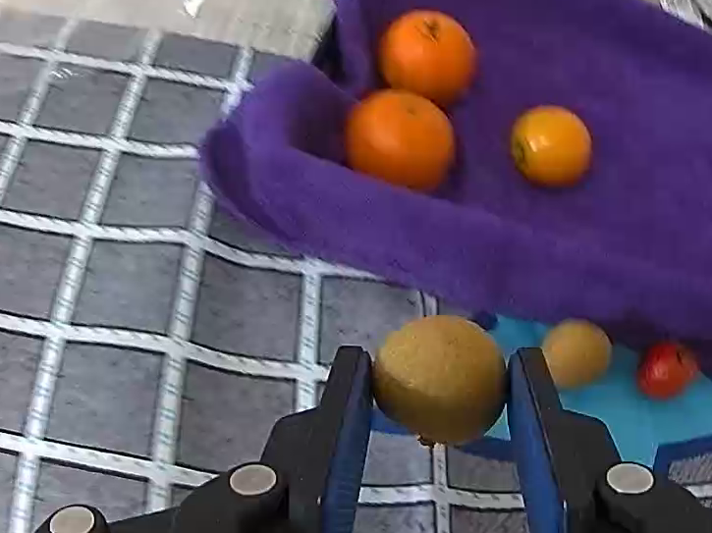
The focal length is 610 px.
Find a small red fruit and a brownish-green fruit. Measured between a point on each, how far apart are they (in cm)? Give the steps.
Small red fruit: pixel (665, 368), depth ~ 20.5 cm
Brownish-green fruit: pixel (439, 379), depth ~ 11.0 cm
Difference across the image ~ 8.7 cm
Depth difference = 20.5 - 11.0 = 9.5 cm
Total distance = sqrt(difference across the image**2 + depth difference**2) = sqrt(8.7**2 + 9.5**2) = 12.9 cm
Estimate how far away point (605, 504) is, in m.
0.071
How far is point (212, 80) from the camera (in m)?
0.237
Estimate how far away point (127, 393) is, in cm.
15.7
